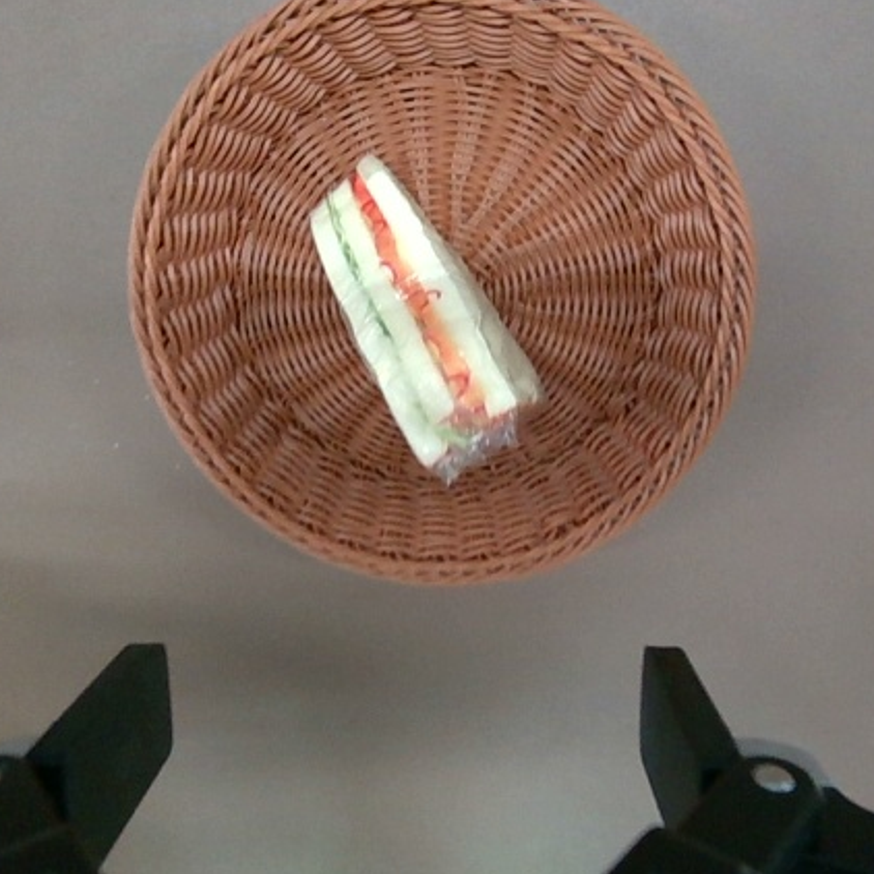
lateral gap from the fingertips to the round reddish-brown wicker basket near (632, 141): right by 89 millimeters
the sandwich along-axis distance ahead of gripper: 182 millimeters
Cam view up-or-down from the gripper's centerline for the sandwich: up
gripper-frame up/down to the round reddish-brown wicker basket: up by 136 millimeters
